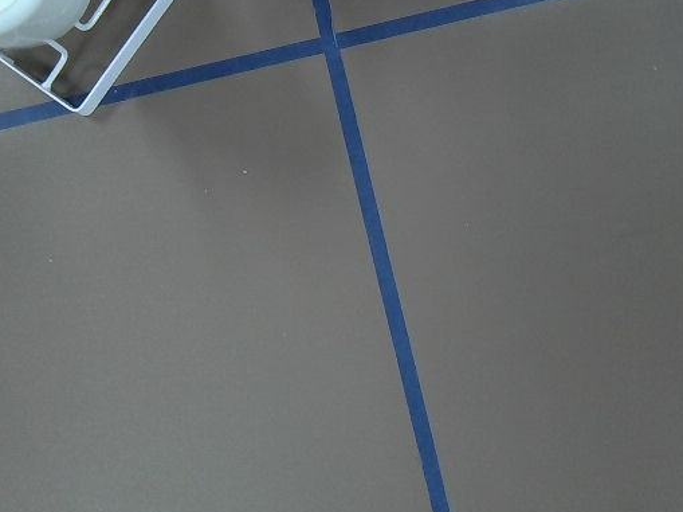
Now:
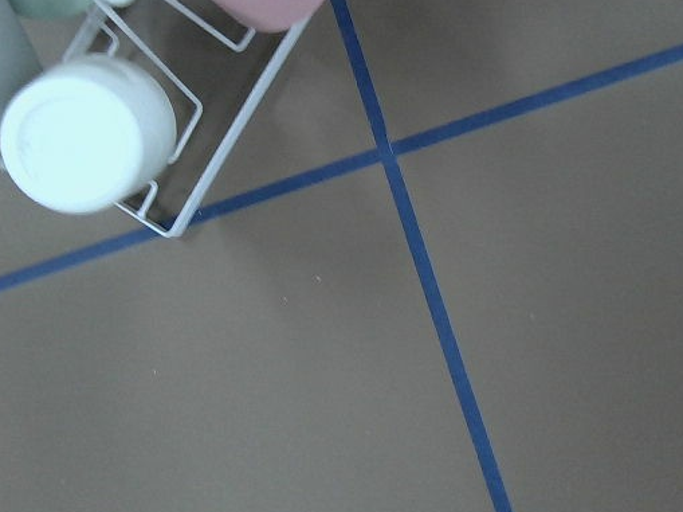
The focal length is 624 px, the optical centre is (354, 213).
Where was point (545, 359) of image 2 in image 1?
[478, 274]
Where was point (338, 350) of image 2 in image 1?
[260, 252]
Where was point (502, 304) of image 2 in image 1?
[439, 214]
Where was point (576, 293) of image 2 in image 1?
[515, 208]
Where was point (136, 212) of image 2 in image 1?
[40, 83]
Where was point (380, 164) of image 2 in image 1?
[322, 56]
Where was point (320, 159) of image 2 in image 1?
[256, 44]
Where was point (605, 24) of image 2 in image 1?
out of view
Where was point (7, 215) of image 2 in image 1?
out of view
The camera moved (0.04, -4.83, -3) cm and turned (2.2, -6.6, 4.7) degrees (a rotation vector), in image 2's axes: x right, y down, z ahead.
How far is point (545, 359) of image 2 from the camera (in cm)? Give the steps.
In image 1: (478, 274)
Lens distortion: small
With the camera's turn undone = (478, 274) rotated by (-2.2, 6.6, -4.7) degrees = (561, 287)
Parallax in y = 287 - 359 = -72 px
Pixels from centre = 287 - 213 = 74 px
Depth = (focal length * move down - pixels from centre * move ahead) / parallax = (624 * (-4.83) - 74 * (-3)) / (-72) = (-3013.92 - (-222)) / (-72) = -2791.92 / (-72) = 38.8 cm
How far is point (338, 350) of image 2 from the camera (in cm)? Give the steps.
In image 1: (260, 252)
Lens distortion: small
With the camera's turn undone = (260, 252) rotated by (-2.2, 6.6, -4.7) degrees = (337, 280)
Parallax in y = 280 - 350 = -70 px
Pixels from centre = 280 - 213 = 67 px
Depth = (focal length * move down - pixels from centre * move ahead) / parallax = (624 * (-4.83) - 67 * (-3)) / (-70) = (-3013.92 - (-201)) / (-70) = -2812.92 / (-70) = 40.2 cm
